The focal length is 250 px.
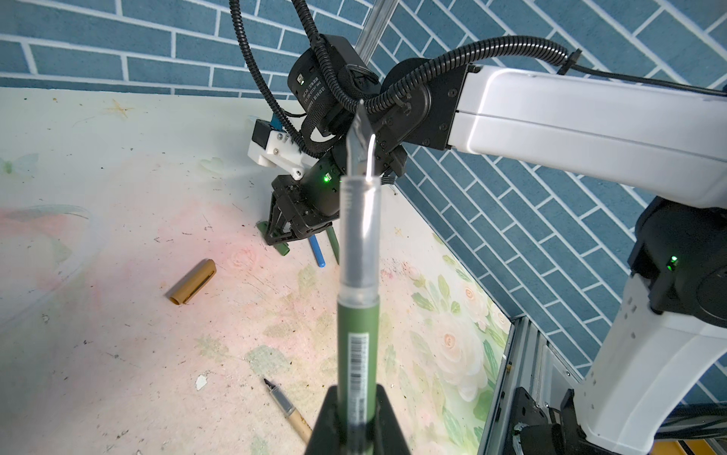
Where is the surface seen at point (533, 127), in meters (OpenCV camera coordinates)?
(0.122, -0.077, 0.172)

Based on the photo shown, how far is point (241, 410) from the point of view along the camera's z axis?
25.5 cm

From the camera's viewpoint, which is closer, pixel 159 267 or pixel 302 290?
pixel 159 267

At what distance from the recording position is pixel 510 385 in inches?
18.94

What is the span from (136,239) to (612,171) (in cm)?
42.9

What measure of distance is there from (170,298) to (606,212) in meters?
0.71

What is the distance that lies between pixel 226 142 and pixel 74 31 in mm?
187

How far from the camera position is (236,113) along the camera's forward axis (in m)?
0.48

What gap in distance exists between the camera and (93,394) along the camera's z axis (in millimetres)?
211

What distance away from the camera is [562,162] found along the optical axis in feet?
0.56

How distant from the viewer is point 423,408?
0.36 m

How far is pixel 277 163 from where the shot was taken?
0.30 m

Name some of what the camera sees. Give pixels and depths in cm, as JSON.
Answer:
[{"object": "green pen", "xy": [356, 346], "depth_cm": 6.6}, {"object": "green cap", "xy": [284, 249], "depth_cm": 36.5}]

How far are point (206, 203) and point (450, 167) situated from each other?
1.746ft

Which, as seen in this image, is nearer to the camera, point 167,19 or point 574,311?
point 167,19

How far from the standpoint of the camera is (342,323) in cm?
6.6

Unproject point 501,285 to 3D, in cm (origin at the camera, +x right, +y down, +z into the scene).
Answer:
(37.9, 8.8, 65.0)

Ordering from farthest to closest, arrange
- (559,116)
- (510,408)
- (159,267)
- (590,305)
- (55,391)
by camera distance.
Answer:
(590,305) > (510,408) > (159,267) > (55,391) > (559,116)
